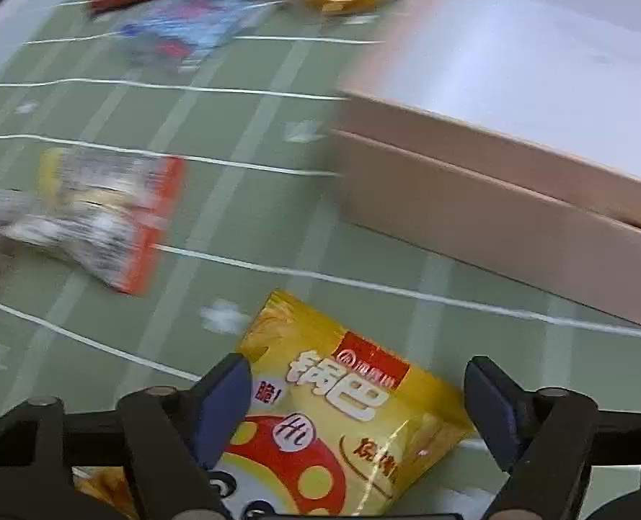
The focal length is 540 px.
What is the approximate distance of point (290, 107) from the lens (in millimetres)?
263

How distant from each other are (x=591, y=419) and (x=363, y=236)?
142 mm

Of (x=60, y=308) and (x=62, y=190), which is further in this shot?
(x=62, y=190)

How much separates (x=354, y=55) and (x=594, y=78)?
13.1cm

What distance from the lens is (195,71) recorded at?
29.4cm

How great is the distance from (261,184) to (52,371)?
4.87 inches

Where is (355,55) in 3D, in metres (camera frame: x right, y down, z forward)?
(0.018, -0.112, 0.279)

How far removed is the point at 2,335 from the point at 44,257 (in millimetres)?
44

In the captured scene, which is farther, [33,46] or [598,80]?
[33,46]

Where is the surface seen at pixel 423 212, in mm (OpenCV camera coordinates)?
(36, -17, 183)

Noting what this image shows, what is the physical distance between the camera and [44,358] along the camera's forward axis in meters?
0.21

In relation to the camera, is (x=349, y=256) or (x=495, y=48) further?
(x=495, y=48)

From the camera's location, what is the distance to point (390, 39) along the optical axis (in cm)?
17.6

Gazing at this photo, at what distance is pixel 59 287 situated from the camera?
22.6 cm

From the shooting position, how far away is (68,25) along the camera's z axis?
36.5 centimetres

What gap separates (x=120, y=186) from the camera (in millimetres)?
253

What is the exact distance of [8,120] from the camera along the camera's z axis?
30.9 cm

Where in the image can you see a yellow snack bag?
(343, 437)
